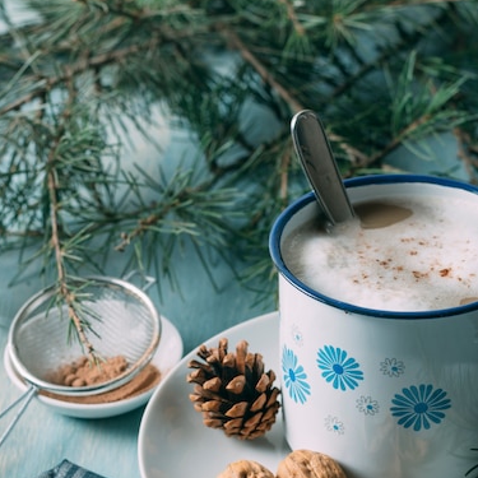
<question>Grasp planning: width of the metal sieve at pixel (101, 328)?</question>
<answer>8.3 centimetres</answer>
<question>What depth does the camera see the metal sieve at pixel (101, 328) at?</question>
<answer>80.7 centimetres</answer>
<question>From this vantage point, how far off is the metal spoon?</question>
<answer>66.1 centimetres</answer>
